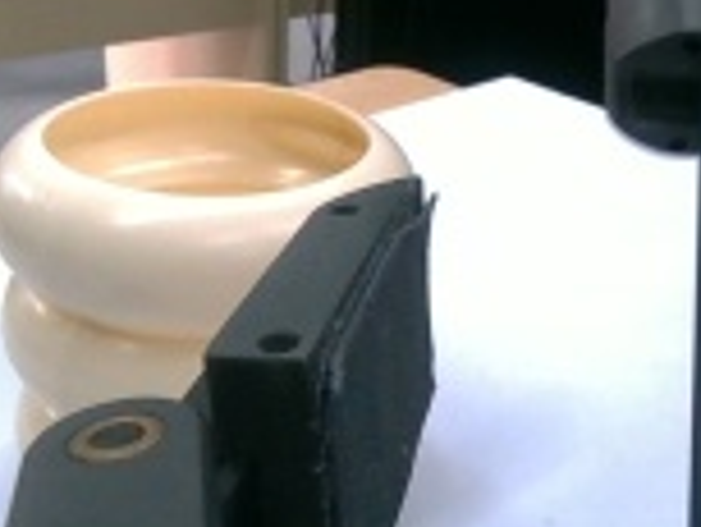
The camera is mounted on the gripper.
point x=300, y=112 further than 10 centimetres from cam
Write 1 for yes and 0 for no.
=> 1
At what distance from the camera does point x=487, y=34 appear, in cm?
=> 142.4 centimetres
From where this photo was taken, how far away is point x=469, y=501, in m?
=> 0.291 metres
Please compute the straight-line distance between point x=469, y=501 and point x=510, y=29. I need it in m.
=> 1.184 metres
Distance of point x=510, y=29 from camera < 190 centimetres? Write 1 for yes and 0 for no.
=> 1
